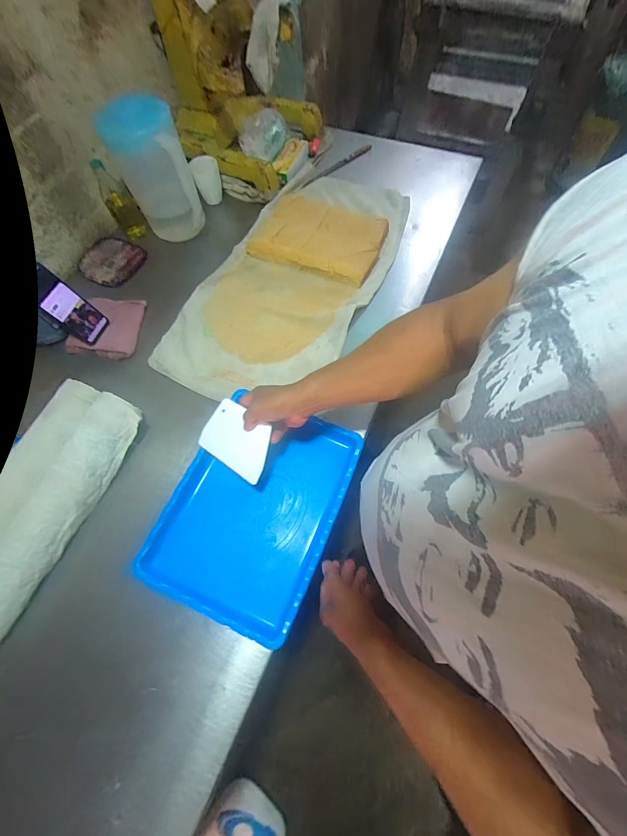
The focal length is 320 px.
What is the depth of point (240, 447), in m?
0.57
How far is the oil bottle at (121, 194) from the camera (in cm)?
88.5
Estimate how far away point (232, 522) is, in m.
0.57
